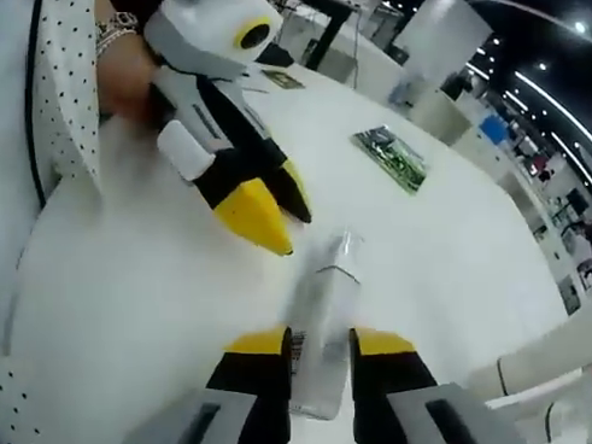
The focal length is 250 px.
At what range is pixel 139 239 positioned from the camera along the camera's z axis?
0.491ft

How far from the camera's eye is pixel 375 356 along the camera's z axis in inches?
3.26

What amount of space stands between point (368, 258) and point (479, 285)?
226 mm

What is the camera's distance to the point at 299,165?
10.58 inches

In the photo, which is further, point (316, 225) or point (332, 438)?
point (316, 225)

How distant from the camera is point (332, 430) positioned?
0.126m

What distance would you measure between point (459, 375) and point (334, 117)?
0.406 metres

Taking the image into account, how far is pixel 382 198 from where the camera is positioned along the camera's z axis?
12.25 inches

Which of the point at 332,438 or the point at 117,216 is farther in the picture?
the point at 117,216

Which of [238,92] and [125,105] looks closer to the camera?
[125,105]

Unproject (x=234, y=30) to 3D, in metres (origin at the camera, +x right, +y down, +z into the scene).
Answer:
(-0.034, -0.096, 0.100)

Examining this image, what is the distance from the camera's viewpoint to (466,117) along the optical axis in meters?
2.457

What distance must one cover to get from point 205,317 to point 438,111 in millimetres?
3638

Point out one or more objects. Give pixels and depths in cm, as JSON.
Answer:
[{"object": "green booklet", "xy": [390, 158], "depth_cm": 37.5}]

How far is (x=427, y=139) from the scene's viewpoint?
60.7 centimetres

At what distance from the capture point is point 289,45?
1.494 meters

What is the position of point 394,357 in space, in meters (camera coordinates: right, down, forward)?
(0.036, 0.051, 0.080)

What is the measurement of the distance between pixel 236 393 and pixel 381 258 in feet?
0.687
